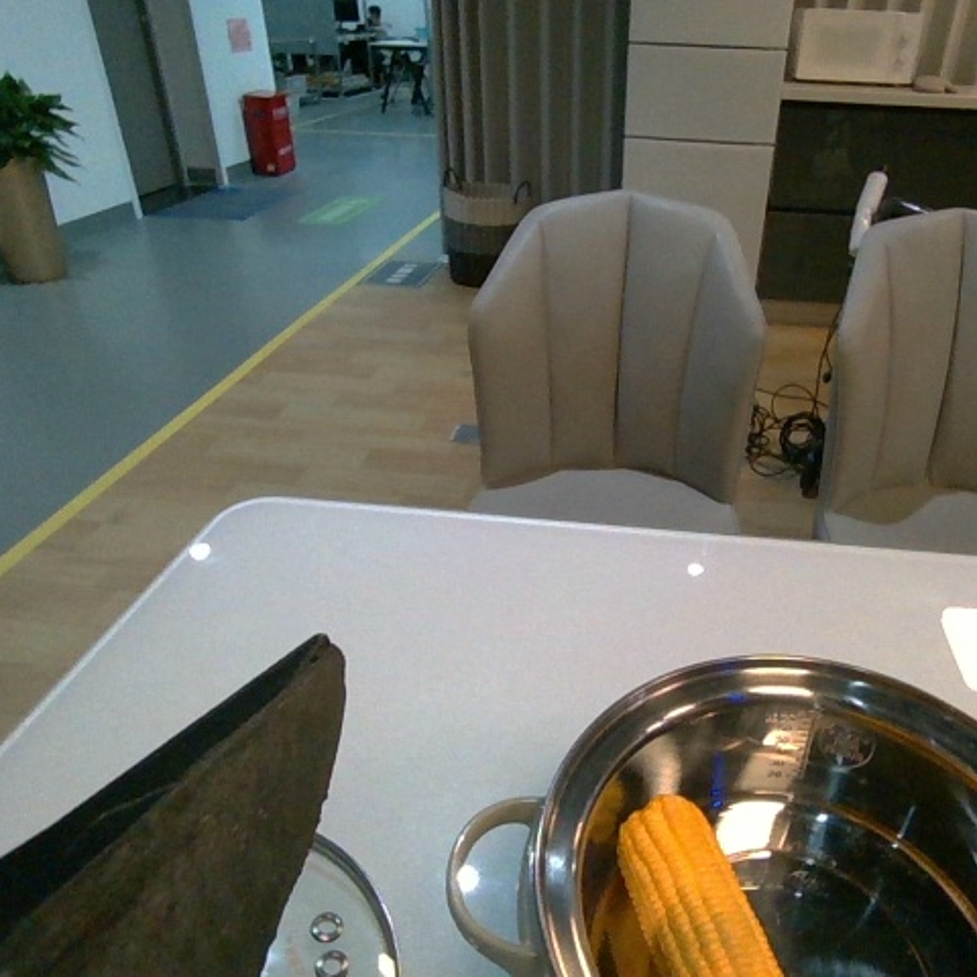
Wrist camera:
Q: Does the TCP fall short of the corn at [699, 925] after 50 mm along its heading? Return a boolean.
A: True
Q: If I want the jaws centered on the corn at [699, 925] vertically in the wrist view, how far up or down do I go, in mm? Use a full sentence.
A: In the end effector frame, the vertical misalignment between the approach axis and the corn at [699, 925] is 244 mm down.
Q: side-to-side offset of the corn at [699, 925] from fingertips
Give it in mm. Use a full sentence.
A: Laterally, the corn at [699, 925] lies away from the gripper tips by 32 mm right.
